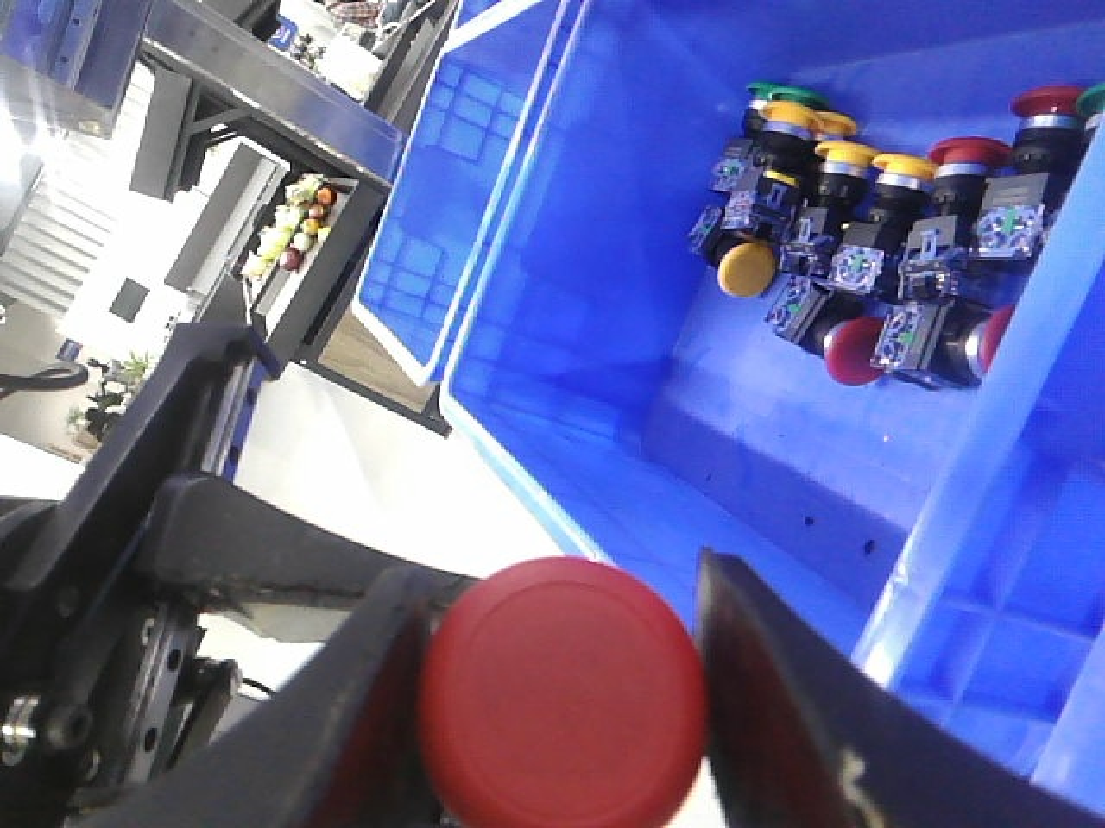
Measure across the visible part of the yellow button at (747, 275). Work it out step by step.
Physical size: about 3.5 cm
Edges: (747, 244), (747, 297)
Size in the image = 297 - 244 = 53 px
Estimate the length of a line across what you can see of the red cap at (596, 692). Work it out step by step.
Physical size: about 3.3 cm
Edges: (422, 692), (705, 692)
Size in the image = 705 - 422 = 283 px
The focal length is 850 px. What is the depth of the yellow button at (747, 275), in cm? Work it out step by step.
Depth = focal length * physical size / size in the image = 850 * 3.5 / 53 = 56.1 cm
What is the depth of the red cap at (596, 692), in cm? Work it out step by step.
Depth = focal length * physical size / size in the image = 850 * 3.3 / 283 = 9.9 cm
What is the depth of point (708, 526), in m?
0.48
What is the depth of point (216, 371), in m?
0.20
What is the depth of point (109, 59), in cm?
85.1
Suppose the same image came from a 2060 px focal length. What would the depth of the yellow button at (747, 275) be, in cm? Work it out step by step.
Depth = focal length * physical size / size in the image = 2060 * 3.5 / 53 = 136.0 cm
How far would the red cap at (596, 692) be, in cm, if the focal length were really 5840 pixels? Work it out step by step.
Depth = focal length * physical size / size in the image = 5840 * 3.3 / 283 = 68.1 cm
